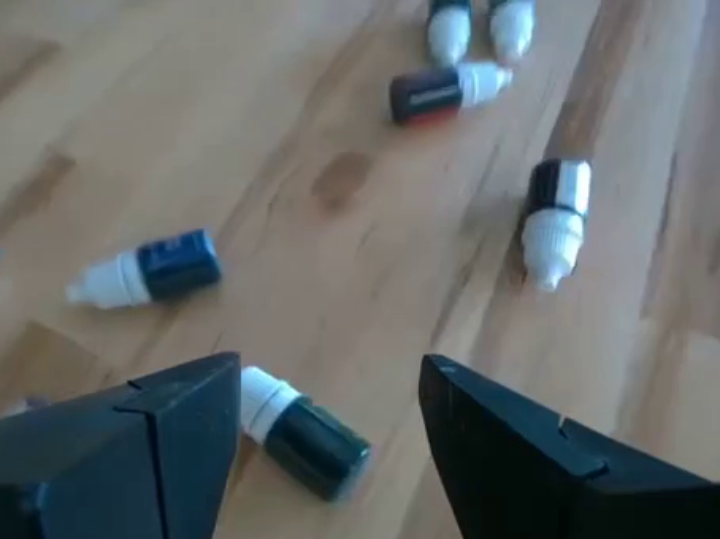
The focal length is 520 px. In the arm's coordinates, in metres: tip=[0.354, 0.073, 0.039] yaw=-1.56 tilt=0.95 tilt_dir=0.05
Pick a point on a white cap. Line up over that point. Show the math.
White cap: at (265, 400)
Spot straight below the gripper: (335, 425)
Offset right in the picture ~ -0.019 m
Offset up in the picture ~ 0.007 m
Picture right, in the arm's axes = (cos(yaw), sin(yaw)) = (cos(-1.56), sin(-1.56)) = (0.011, -1.000)
Picture up, in the arm's axes = (-sin(yaw), cos(yaw)) = (1.000, 0.011)
Move = offset right * picture right + offset up * picture up = -0.019 * (0.011, -1.000) + 0.007 * (1.000, 0.011) = (0.007, 0.019) m
Goal = tip + move = (0.354, 0.073) + (0.007, 0.019) = (0.361, 0.092) m
Length of the move = sqrt(0.007**2 + 0.019**2) = 0.02025 m
Already lined up (within 0.02 m)? 0.02025 >= 0.02, so no
